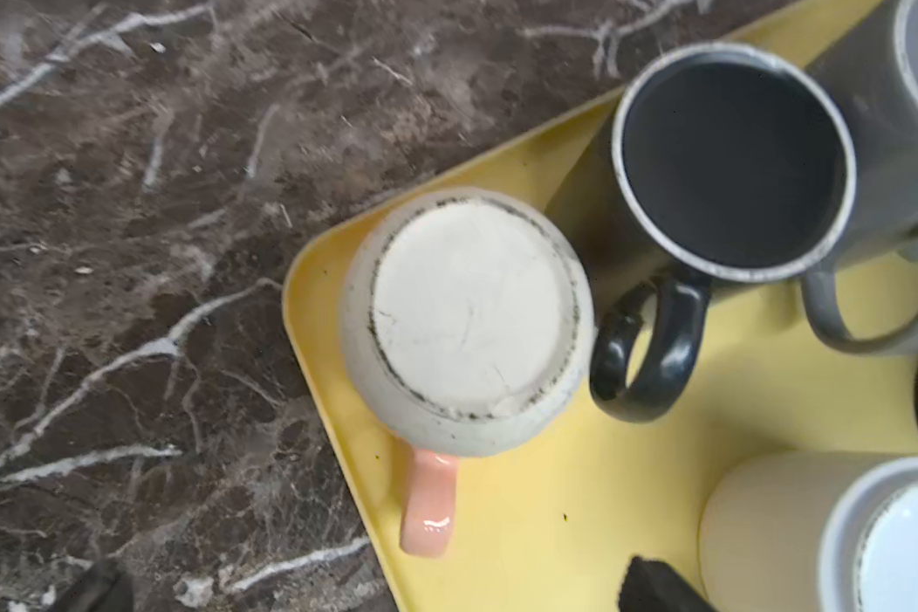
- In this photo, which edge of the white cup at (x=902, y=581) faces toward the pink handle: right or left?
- left
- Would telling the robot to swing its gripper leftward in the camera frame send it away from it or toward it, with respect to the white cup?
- away from it
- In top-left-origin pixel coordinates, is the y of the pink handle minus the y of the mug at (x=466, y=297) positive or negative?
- positive
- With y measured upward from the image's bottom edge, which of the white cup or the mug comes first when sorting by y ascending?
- the white cup
